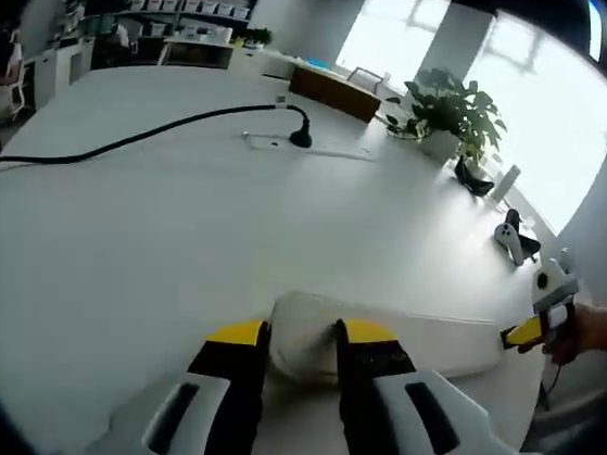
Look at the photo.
> How much more distant than the spot at (190, 110) is the spot at (296, 52)? (in inches) Return JSON.
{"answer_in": 151.6}
> What's the straight distance from the spot at (476, 77) over to the spot at (306, 155)? (in inches) Return JSON.
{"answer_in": 104.8}
> In terms of distance from the camera, does the spot at (379, 34) exceed the spot at (344, 174)? Return JSON.
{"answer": true}
> What is the distance between the camera and the spot at (476, 77)? (in inches) Return JSON.
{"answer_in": 60.6}
> How far is the spot at (296, 52) to the spot at (344, 174)? (in inches) Return JSON.
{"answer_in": 216.1}
> Along the viewing direction, how far away is the spot at (366, 102)? (in inches) Return JSON.
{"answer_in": 25.6}
